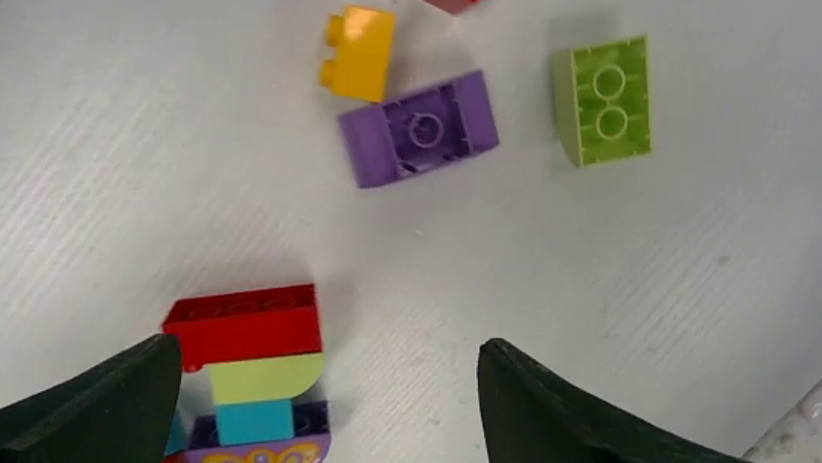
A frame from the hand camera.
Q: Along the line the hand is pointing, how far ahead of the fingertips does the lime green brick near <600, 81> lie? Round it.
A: 13 cm along the approach axis.
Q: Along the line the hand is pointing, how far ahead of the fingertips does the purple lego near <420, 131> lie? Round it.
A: 12 cm along the approach axis.
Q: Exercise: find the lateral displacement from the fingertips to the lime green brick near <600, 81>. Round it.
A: Just about 11 cm right.
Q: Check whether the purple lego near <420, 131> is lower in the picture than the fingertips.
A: No.
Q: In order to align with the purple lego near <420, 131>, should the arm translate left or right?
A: Right.
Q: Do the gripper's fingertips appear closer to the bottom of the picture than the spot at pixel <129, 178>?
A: Yes.
